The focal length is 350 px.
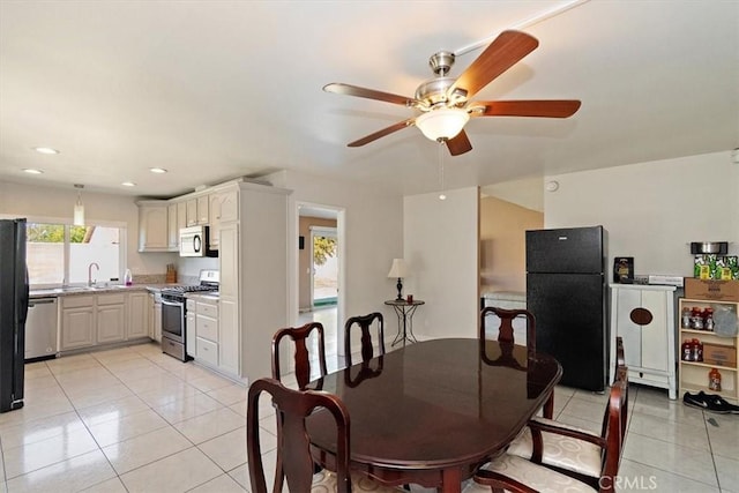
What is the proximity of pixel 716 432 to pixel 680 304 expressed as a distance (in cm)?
113

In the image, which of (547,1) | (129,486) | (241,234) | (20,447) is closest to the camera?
(547,1)

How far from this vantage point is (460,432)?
1.32 metres

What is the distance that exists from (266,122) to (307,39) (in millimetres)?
1126

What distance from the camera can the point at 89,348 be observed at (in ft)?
16.0

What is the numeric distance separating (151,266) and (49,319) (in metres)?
1.62

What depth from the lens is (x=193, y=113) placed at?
2.47m

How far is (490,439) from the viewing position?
127 cm

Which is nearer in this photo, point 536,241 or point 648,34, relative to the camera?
point 648,34

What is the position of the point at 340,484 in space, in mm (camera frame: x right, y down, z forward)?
(-84, 682, 1003)

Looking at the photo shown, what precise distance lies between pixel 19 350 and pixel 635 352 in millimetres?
5846

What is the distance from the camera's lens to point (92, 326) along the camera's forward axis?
191 inches

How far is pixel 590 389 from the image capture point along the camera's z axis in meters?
3.40

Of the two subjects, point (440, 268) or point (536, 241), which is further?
point (440, 268)

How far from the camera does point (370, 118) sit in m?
2.58

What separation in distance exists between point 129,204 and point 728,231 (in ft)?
25.5

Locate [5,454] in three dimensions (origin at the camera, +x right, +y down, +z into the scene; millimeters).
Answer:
(-2507, 1430, 2408)

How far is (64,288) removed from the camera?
5.12m

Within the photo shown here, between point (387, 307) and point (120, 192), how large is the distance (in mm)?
4501

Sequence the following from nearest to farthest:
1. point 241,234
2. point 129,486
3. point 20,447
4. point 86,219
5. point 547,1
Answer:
point 547,1 < point 129,486 < point 20,447 < point 241,234 < point 86,219

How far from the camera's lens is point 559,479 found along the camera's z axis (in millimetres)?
1425

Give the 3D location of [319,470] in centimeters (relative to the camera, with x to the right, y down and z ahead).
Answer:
(-24, 105, 164)

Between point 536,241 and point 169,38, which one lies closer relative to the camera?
point 169,38
